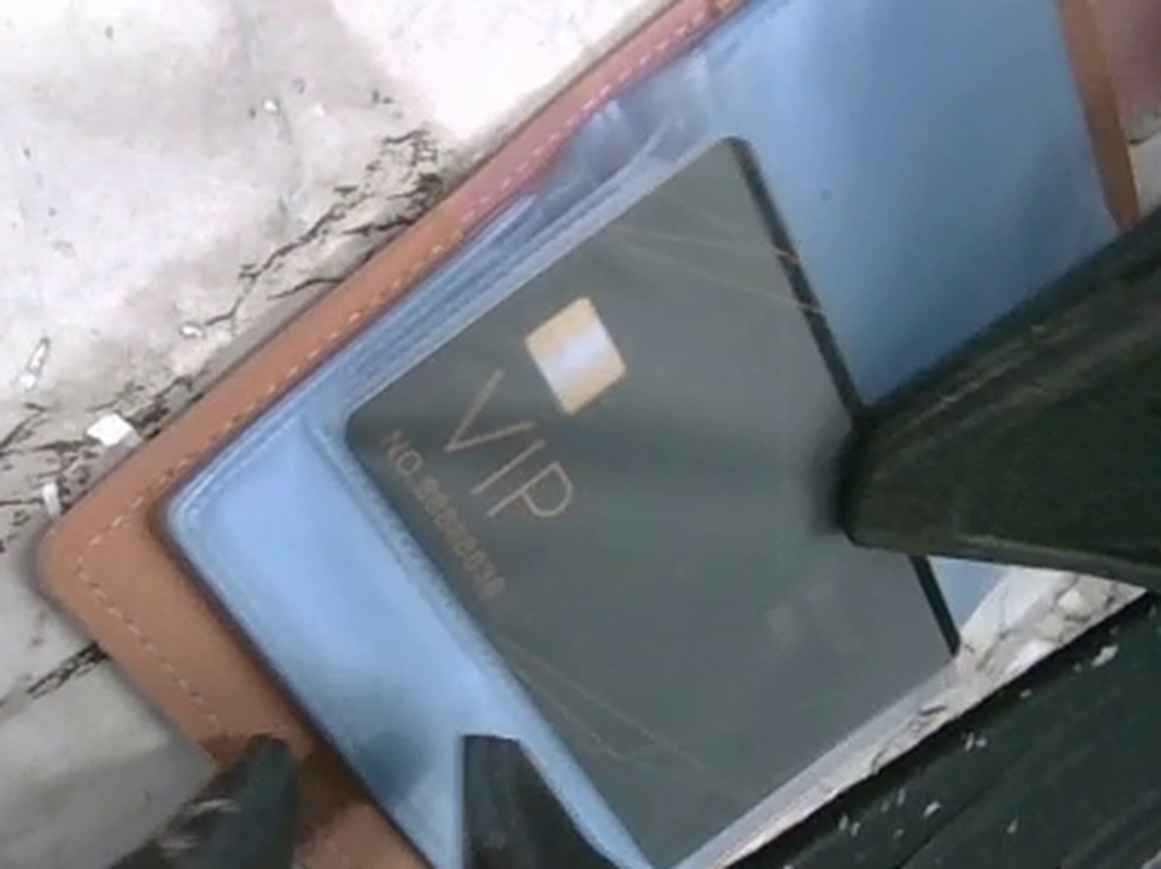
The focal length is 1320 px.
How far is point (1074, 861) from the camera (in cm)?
25.4
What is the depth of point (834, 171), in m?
0.167
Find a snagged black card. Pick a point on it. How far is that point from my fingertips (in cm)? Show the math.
Where the fingertips would meet: at (382, 766), depth: about 14.9 cm
Snagged black card: at (600, 448), depth: about 15.9 cm
Forward = object depth - fingertip depth = 15.9 - 14.9 = 1.0 cm
Right of the fingertips: about 2.6 cm
Down from the fingertips: about -3.7 cm
Straight-line distance = sqrt(forward^2 + right^2 + down^2) = sqrt(1.0^2 + 2.6^2 + (-3.7)^2) = 4.6 cm
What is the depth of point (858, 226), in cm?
17.0
